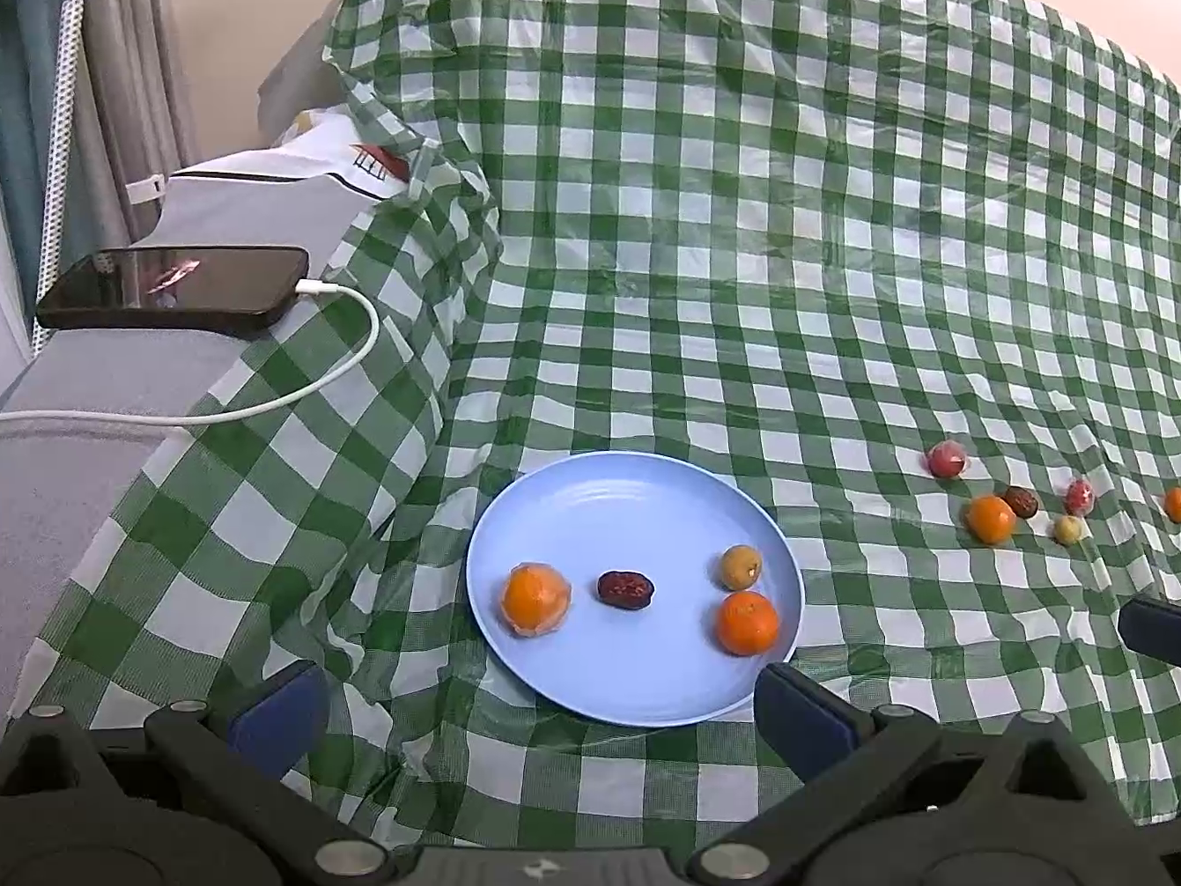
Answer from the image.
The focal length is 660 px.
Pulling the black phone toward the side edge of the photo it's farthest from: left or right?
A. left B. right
B
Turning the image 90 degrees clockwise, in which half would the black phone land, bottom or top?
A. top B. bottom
A
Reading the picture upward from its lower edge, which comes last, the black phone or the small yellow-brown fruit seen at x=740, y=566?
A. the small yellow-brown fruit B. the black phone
B
